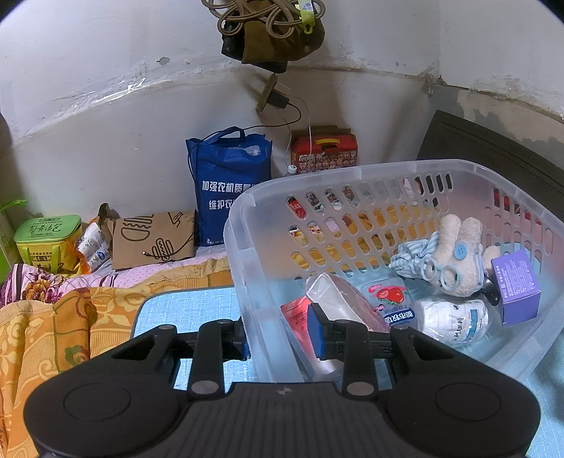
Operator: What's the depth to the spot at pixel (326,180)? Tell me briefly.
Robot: The spot at pixel (326,180) sits about 8.2 inches away.
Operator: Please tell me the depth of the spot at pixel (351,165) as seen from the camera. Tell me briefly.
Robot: 39.7 inches.
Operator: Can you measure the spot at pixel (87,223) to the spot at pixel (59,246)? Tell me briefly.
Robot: Roughly 6.6 inches.
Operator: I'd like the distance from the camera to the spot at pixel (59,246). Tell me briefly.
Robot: The depth is 24.6 inches.
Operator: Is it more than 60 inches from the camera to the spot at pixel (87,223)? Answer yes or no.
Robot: No.
